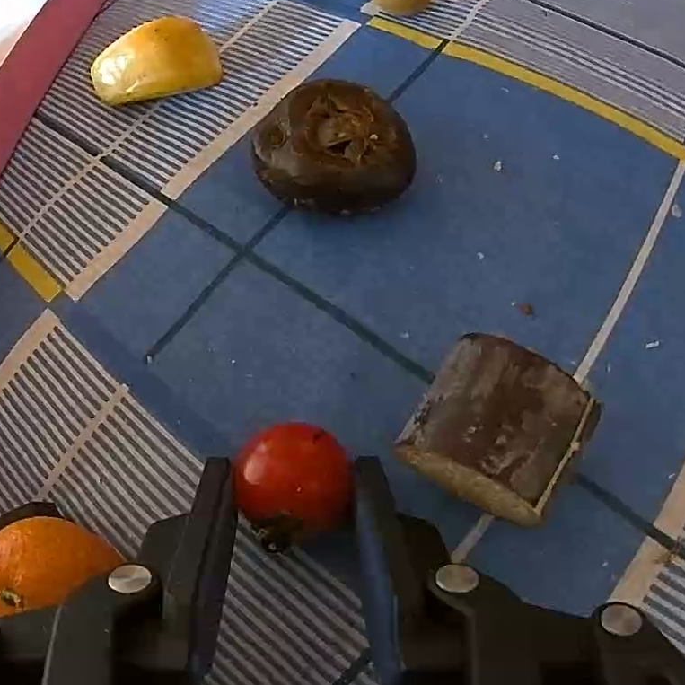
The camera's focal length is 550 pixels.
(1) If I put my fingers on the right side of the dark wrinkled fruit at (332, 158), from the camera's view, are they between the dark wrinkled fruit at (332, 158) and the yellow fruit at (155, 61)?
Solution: No.
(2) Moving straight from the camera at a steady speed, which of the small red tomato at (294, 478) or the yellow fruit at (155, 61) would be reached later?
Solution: The yellow fruit.
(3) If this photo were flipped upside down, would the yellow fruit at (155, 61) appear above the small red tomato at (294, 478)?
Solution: No.
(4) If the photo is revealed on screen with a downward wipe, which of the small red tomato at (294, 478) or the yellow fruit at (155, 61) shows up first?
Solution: The yellow fruit.
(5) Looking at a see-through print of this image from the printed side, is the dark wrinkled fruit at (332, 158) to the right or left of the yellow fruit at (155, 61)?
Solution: Right.
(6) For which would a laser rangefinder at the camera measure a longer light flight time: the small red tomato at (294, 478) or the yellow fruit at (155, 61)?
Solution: The yellow fruit.
